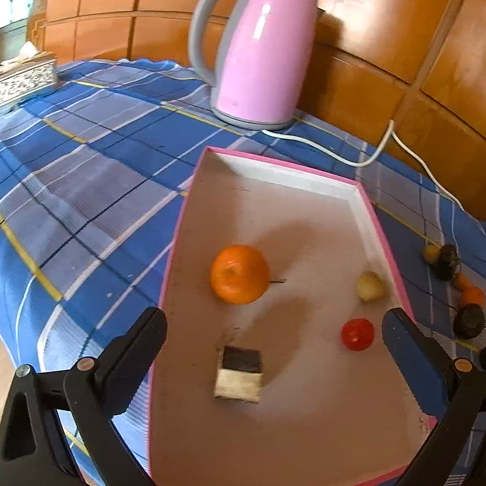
### If the small yellow-green fruit at [370, 287] were slid sideways to the farther side edge of the photo, which edge would it reach, right or left?
Left.

### If the pink kettle were slid straight toward the small yellow-green fruit at [370, 287], would it move right or left across the image?
Right.

### Which border of the image, left or right, is farther from the cloth at [71, 187]?
Right.

### Splitting the image down the middle, would the right piece hold more or less of the cloth at [71, 187] than the left piece?
Less.

